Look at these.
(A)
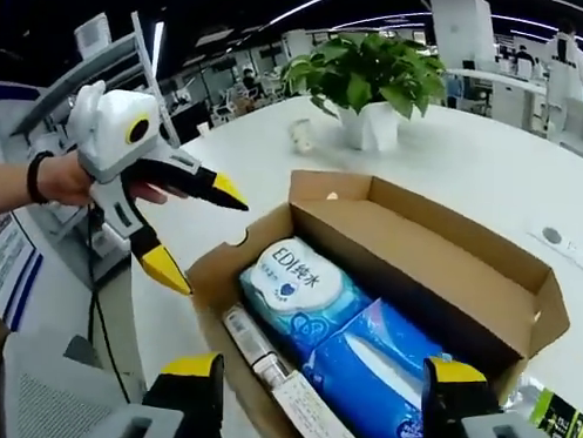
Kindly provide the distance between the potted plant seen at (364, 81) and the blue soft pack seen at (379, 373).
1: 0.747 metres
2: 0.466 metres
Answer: 2: 0.466 metres
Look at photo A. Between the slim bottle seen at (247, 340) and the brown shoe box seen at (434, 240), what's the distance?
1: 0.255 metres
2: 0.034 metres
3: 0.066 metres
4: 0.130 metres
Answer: 1: 0.255 metres
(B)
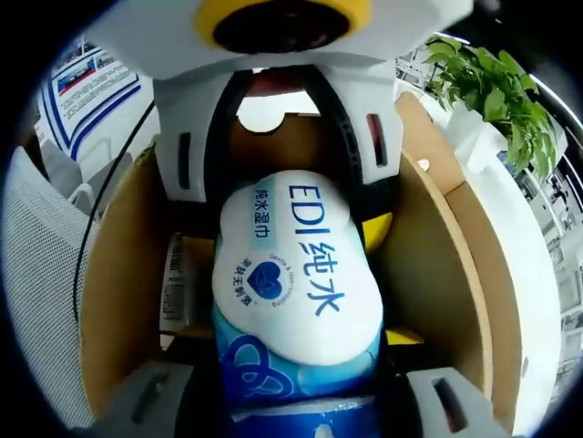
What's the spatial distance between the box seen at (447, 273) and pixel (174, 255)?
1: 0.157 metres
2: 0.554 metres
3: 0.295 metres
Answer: 1: 0.157 metres
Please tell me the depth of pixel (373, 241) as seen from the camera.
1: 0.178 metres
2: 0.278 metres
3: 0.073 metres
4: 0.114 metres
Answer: 4: 0.114 metres
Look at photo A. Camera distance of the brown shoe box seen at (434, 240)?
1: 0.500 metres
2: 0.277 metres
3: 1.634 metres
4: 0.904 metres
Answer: 2: 0.277 metres
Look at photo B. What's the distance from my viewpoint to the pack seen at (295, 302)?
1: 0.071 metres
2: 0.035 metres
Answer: 1: 0.071 metres
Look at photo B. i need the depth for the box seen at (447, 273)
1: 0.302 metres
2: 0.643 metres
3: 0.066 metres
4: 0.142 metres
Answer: 3: 0.066 metres
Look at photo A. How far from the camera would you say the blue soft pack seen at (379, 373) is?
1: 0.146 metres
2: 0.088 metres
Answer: 1: 0.146 metres
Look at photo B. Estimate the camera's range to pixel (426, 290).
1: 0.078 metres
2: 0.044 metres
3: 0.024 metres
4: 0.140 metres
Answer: 1: 0.078 metres
